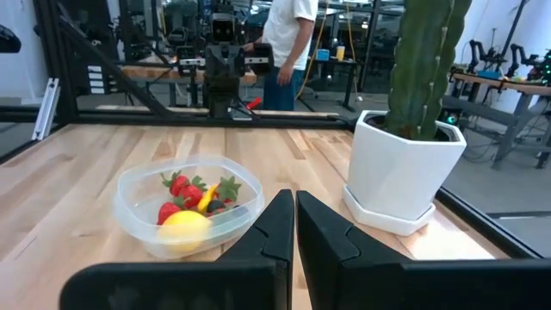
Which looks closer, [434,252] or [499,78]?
[434,252]

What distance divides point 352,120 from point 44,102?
0.742 m

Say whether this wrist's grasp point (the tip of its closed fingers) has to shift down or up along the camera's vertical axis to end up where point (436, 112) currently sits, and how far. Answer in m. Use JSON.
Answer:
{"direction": "up", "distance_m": 0.070}

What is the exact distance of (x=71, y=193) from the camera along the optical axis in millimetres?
402

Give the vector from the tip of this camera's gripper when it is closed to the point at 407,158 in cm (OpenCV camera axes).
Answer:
(14.4, -1.3, 21.6)

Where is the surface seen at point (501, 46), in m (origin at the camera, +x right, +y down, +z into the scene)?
(2.757, -1.311, 3.383)

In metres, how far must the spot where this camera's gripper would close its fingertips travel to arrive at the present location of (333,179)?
0.415

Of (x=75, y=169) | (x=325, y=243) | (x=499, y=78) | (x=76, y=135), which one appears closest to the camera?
(x=325, y=243)

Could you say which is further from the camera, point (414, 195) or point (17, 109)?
point (17, 109)

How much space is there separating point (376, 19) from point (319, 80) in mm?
1278

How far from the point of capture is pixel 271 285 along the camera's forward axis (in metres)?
0.036

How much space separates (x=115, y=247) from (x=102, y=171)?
19.8 cm

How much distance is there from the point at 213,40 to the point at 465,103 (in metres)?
3.536

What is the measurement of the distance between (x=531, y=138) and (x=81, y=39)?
13.844 feet

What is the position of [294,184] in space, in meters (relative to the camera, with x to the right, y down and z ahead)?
(0.034, 0.053, 0.483)

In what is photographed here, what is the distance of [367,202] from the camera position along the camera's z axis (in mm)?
379

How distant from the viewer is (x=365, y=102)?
173.96 inches

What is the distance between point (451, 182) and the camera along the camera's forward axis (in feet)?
7.904

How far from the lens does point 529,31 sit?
10.454 feet

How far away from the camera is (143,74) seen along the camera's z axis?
159.4 cm

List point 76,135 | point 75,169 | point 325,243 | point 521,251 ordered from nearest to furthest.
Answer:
1. point 325,243
2. point 521,251
3. point 75,169
4. point 76,135

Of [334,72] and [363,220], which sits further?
[334,72]

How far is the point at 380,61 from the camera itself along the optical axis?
464.3cm

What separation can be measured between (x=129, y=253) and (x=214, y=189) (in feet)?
0.445

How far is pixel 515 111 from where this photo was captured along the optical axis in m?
2.837

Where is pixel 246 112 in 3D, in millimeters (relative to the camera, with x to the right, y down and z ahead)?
(-75, -111, 751)

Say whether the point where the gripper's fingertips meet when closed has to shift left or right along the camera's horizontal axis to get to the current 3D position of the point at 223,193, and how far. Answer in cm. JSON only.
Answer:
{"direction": "left", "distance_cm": 8.3}
